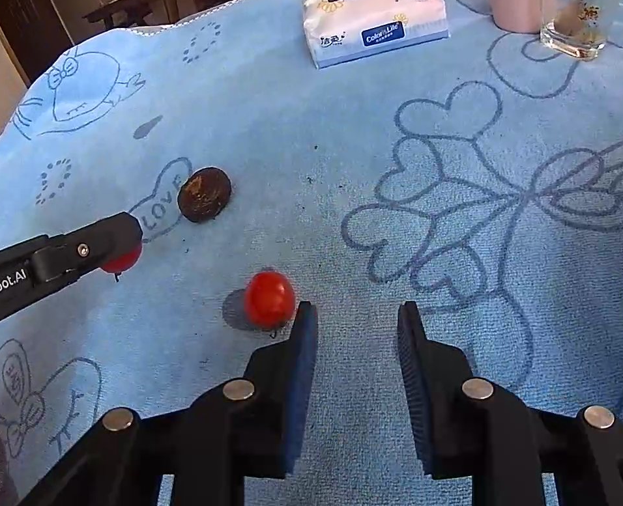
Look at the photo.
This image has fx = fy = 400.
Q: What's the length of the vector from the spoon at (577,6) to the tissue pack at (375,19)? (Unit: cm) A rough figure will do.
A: Estimated: 17 cm.
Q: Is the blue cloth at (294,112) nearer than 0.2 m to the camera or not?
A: No.
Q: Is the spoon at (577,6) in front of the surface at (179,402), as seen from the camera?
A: No.
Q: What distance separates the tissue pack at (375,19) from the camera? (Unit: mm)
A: Roughly 293 mm from the viewpoint.
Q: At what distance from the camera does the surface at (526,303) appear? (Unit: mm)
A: Estimated at 159 mm.
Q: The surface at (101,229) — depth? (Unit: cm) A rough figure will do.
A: Approximately 16 cm.
